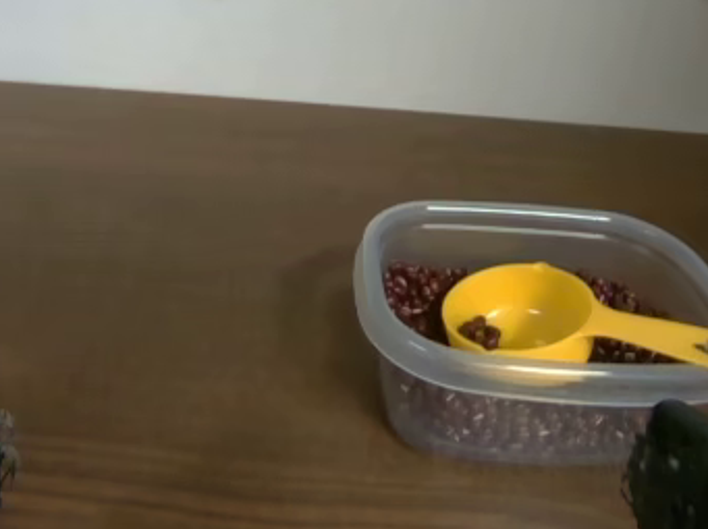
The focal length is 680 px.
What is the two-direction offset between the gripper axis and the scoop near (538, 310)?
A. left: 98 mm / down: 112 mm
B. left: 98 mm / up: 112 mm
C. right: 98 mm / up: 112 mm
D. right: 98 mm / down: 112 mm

D

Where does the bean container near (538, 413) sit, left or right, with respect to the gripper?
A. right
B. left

A

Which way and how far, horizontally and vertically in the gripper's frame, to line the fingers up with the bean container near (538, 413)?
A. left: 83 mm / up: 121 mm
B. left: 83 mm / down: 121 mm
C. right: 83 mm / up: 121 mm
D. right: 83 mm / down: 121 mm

D

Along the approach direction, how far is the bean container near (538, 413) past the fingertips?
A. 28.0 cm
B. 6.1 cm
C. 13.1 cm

C

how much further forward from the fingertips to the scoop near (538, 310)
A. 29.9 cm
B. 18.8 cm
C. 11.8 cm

B

